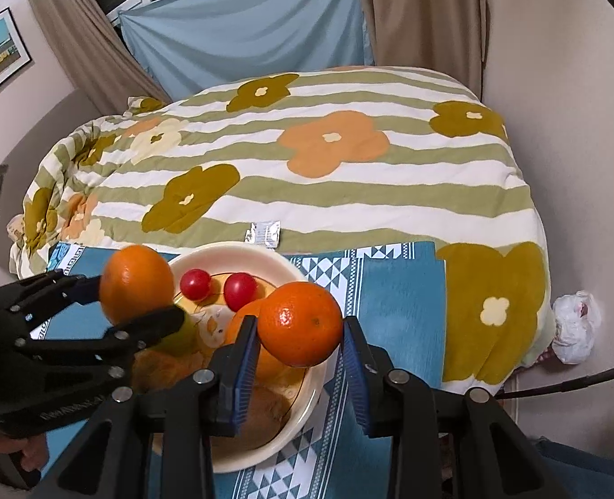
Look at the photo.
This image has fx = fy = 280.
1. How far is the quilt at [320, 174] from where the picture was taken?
61.7 centimeters
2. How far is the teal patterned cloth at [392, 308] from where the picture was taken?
21.4 centimeters
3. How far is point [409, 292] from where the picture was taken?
21.8 centimeters
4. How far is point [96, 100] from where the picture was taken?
118.2 centimeters
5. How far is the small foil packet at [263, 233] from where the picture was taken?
54.1 centimeters
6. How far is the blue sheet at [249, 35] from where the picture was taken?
105.7 centimeters
